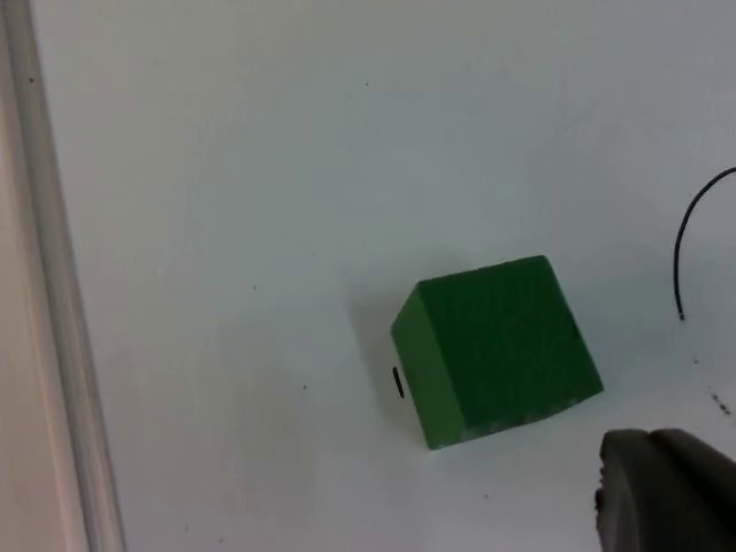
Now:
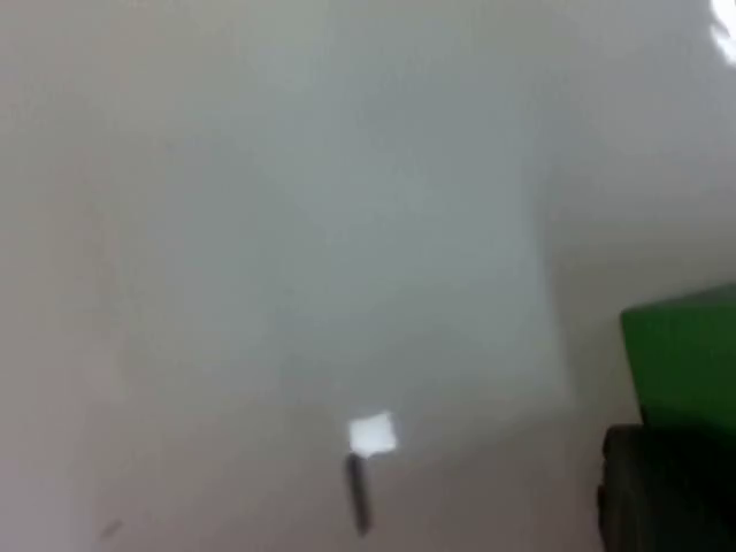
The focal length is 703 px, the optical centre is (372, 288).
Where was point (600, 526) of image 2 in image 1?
on the gripper
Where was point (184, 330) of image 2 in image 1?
[334, 326]
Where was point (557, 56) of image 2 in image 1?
[497, 213]
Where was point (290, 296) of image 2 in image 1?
[377, 314]
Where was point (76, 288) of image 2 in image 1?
[293, 310]
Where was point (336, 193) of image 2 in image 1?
[395, 273]
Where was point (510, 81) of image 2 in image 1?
[474, 224]
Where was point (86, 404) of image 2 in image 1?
[298, 352]
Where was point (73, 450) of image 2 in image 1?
[293, 369]
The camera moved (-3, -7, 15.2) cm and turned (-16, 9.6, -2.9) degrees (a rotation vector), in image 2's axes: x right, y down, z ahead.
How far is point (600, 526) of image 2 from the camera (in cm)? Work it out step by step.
Match in image 1: it moves with the camera, so can't triangulate
Depth ≈ 12.2 cm
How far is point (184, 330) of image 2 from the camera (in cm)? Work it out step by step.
Match in image 1: (334, 326)
Lens distortion: small
Without the rotation = (334, 326) rotated by (16, -9.6, 2.9) degrees = (214, 120)
Disparity in y = 120 − 330 = -210 px
Pixels from centre = 120 − 288 = -168 px
Depth = (focal length × move down − pixels from centre × move ahead) ÷ disparity = (703 × (-7) − (-168) × 15.2) ÷ (-210) = (-4921 − (-2553.6)) ÷ (-210) = -2367.4 ÷ (-210) = 11.3 cm
